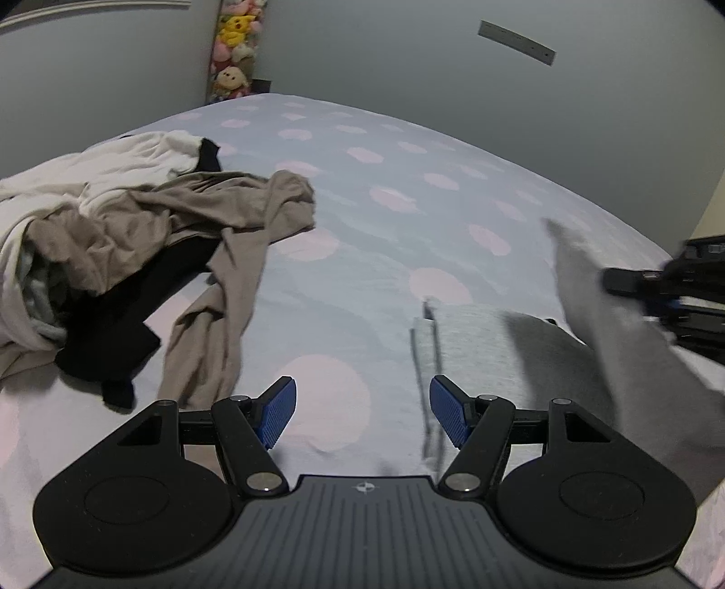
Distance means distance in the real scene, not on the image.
Please give distance of the spot at pixel (546,208) from the spot at pixel (404,388).
63.9 centimetres
Between the spot at pixel (249,404) and the spot at pixel (370,185), how far is it?
43.0 centimetres
From the camera's point of view, is the spot at pixel (404,388) or the spot at pixel (370,185) farther away?
the spot at pixel (370,185)
Of the spot at pixel (249,404) and the spot at pixel (550,182), which sits deeper in the scene?
the spot at pixel (550,182)
how far is the spot at pixel (95,232) from the spot at pixel (550,182) in real life
111.8 centimetres
